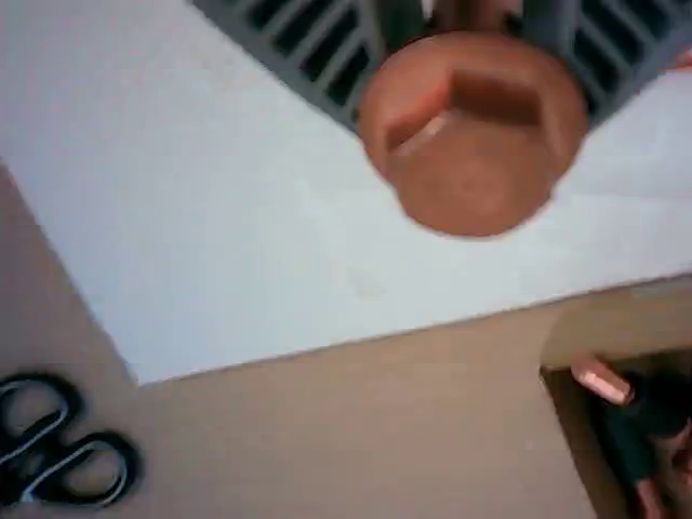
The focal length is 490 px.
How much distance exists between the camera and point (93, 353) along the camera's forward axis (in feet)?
1.124

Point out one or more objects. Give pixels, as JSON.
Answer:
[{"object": "scissors", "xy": [68, 448]}]

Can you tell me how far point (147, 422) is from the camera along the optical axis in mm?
344

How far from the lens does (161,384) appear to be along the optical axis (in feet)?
1.134

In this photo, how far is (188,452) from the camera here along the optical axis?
0.347 m

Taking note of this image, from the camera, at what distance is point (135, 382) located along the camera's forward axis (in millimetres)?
344
